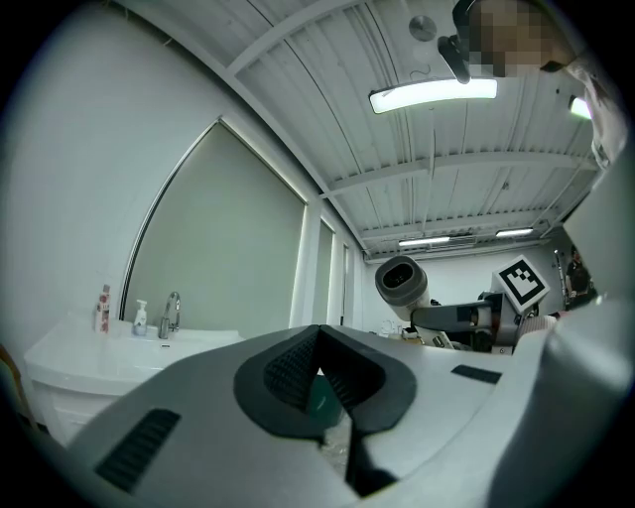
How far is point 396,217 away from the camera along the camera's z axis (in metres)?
2.770

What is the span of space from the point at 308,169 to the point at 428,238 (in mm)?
2706

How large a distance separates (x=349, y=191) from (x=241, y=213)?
1.740 meters

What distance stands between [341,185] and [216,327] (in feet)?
7.272

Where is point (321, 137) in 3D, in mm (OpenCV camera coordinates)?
(54, -1373, 1495)

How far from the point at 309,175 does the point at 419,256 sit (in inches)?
134.08

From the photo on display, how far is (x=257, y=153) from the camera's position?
4.567 ft

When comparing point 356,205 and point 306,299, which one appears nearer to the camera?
point 306,299

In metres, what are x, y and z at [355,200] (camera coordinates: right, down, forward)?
(0.670, -0.938, 2.495)

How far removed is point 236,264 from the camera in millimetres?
1184

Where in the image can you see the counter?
[74,354]

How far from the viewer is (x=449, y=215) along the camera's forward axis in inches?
93.11

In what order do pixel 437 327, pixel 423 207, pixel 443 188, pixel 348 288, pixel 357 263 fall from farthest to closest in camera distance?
pixel 357 263, pixel 348 288, pixel 423 207, pixel 443 188, pixel 437 327

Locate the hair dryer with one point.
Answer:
[401,282]

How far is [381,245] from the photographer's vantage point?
384.2cm

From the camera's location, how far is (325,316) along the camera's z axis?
2.431 meters

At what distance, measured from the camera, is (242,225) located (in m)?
1.267

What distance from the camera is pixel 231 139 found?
114.2 centimetres

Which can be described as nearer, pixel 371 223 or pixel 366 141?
pixel 366 141
